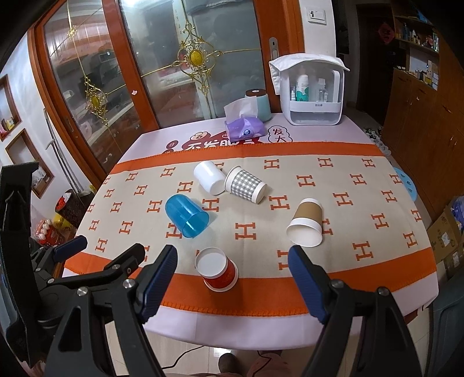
- The white cup near [210, 177]: how wide, in inches?
= 2.4
- For my lab report, what is the width of the blue plastic cup near [187, 216], in inches?
= 2.5
- For the blue plastic cup near [187, 216] and the white cup near [210, 177], whose distance to the camera is larger?
= white cup
- Please report the distance between the lens and the brown paper cup near [310, 221]. (Unit: inches)
= 11.6
